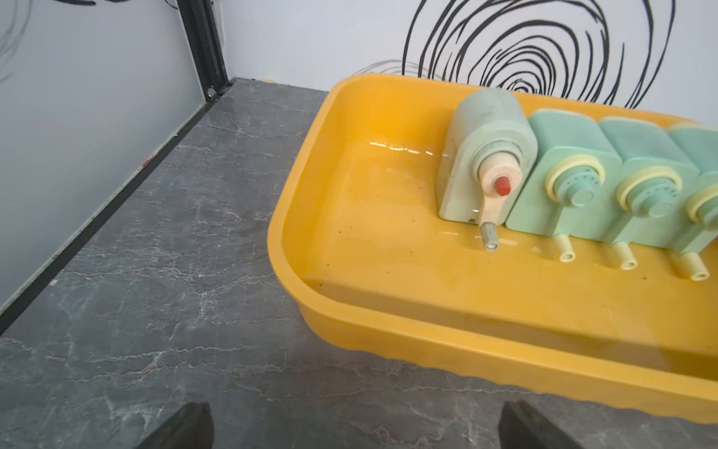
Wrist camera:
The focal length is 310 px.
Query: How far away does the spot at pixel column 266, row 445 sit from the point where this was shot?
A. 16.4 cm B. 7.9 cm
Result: A. 16.4 cm
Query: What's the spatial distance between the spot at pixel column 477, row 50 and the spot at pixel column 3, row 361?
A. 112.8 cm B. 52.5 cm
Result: B. 52.5 cm
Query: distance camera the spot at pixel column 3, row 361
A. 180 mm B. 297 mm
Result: A. 180 mm
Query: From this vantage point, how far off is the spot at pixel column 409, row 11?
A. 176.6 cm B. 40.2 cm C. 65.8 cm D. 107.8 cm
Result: B. 40.2 cm
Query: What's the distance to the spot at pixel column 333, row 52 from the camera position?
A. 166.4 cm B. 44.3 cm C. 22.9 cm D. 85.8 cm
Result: B. 44.3 cm
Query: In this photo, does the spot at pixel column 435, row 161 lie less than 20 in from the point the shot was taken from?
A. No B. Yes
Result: B. Yes
